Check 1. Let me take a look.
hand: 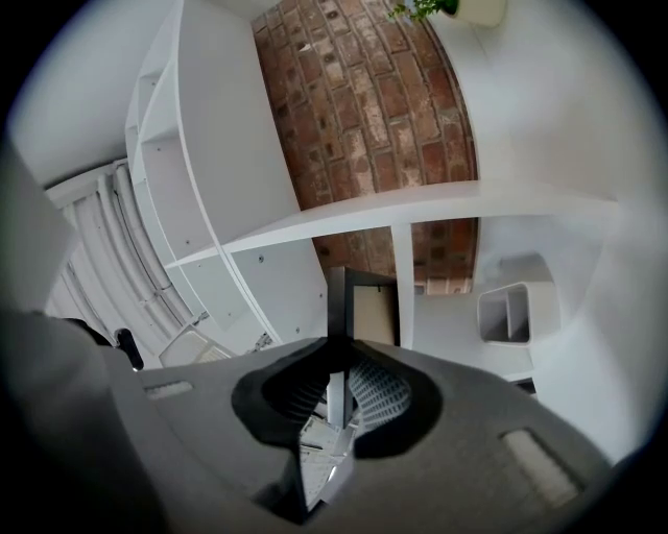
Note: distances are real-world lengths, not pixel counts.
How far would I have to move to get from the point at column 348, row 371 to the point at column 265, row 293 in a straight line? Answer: roughly 23.1 centimetres
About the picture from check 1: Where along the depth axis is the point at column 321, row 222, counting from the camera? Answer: Estimated at 14.2 centimetres.
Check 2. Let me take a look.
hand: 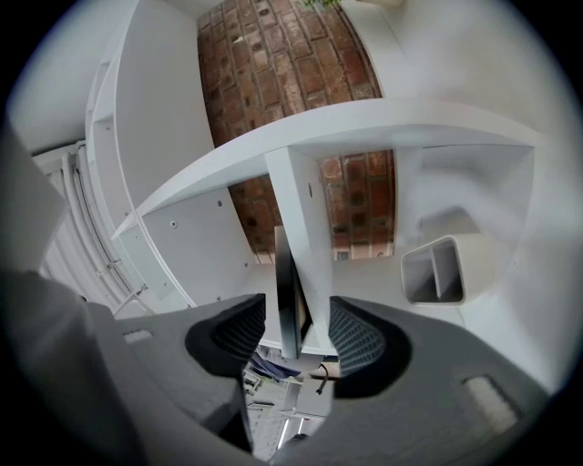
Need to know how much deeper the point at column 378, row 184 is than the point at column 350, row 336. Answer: I'd say 26.5 centimetres.
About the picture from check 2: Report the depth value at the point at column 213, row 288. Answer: That's 27.4 centimetres.
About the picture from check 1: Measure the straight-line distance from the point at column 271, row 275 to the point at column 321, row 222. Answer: I'd say 20.6 centimetres.
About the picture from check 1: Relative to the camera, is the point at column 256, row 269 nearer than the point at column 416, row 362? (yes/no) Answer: no
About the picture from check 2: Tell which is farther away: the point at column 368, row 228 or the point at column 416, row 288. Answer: The point at column 368, row 228 is farther.
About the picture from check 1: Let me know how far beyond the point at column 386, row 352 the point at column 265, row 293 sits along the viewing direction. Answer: 19.6 centimetres farther.
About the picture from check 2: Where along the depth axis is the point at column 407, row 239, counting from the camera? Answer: It's roughly 29.8 centimetres from the lens.
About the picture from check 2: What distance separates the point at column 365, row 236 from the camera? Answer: About 41.0 centimetres.
